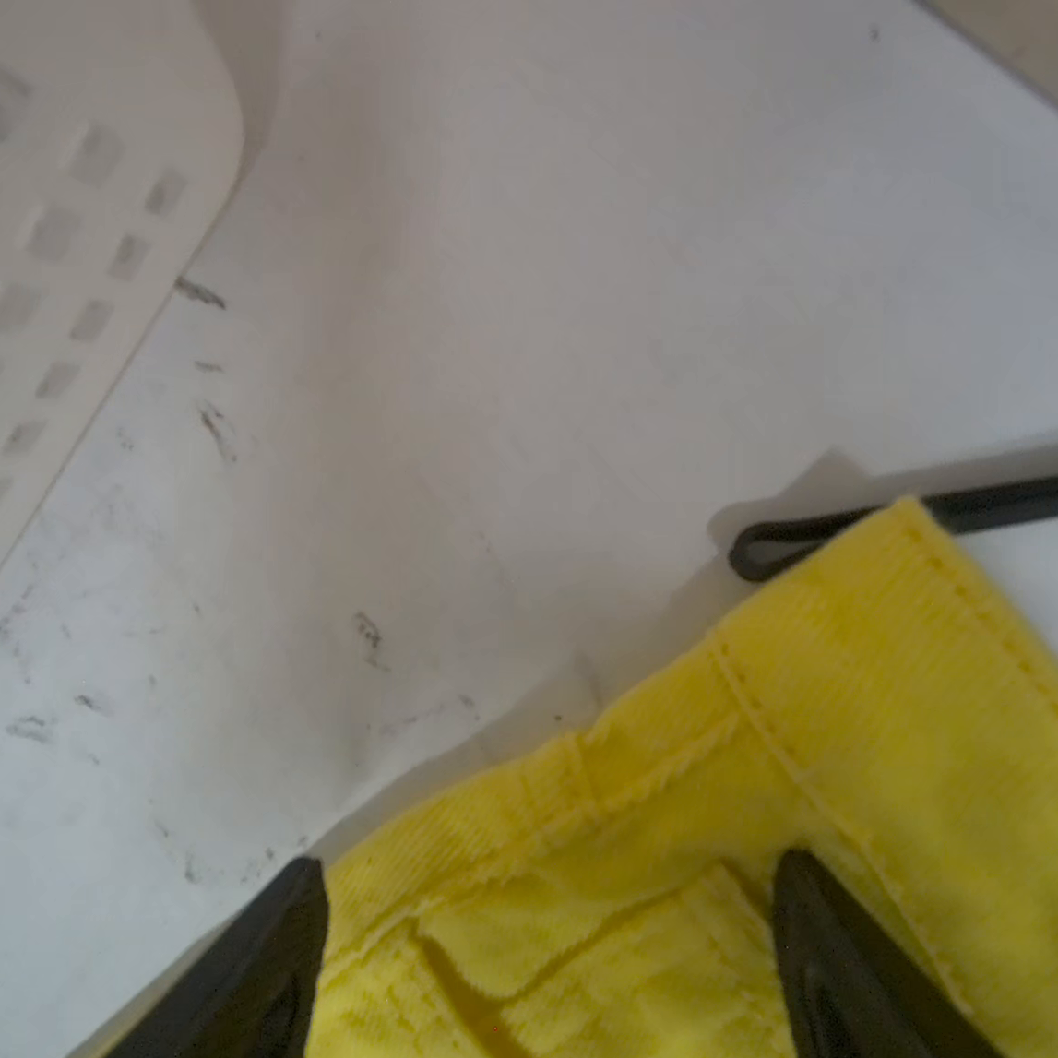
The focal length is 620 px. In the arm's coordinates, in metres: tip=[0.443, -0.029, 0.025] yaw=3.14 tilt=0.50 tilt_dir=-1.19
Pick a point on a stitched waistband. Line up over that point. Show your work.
Stitched waistband: at (887, 813)
Where the gripper would land: (539, 883)
Offset right in the image: about 0.051 m
Offset up in the image: about 0.014 m
Image right, in the arm's axes = (cos(yaw), sin(yaw)) = (cos(3.14), sin(3.14)) = (-1.000, 0.002)
Image up, in the arm's axes = (-sin(yaw), cos(yaw)) = (-0.002, -1.000)
Move = offset right * image right + offset up * image up = 0.051 * (-1.000, 0.002) + 0.014 * (-0.002, -1.000) = (-0.051, -0.014) m
Goal = tip + move = (0.443, -0.029) + (-0.051, -0.014) = (0.392, -0.043) m
Length of the move = sqrt((-0.051)^2 + (-0.014)^2) = 0.053 m
Lined up before moving (within 0.02 m)? 0.053 >= 0.02, so no
